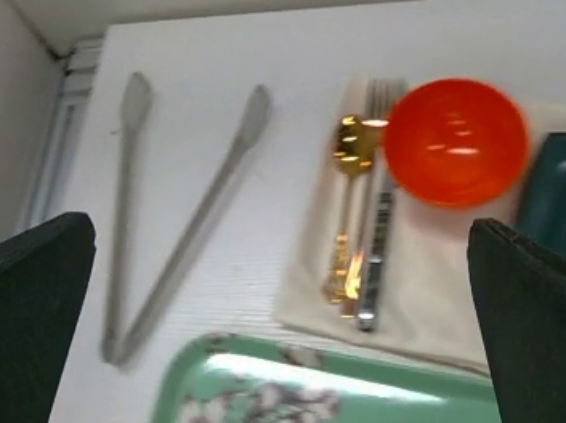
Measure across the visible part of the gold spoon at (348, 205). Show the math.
Actual size ~ 16.7 cm
Edges: (342, 301), (355, 115)
Size in the image = sqrt((355 - 342)**2 + (301 - 115)**2) = 186 px
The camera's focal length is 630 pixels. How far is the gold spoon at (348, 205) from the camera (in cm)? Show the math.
Distance = focal length * actual size / size in the image = 630 * 16.7 / 186 = 56.6 cm
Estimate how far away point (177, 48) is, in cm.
67.2
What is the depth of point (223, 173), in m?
0.583
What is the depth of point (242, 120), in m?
0.609
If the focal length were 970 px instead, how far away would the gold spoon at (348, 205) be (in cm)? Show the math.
Distance = focal length * actual size / size in the image = 970 * 16.7 / 186 = 87.1 cm
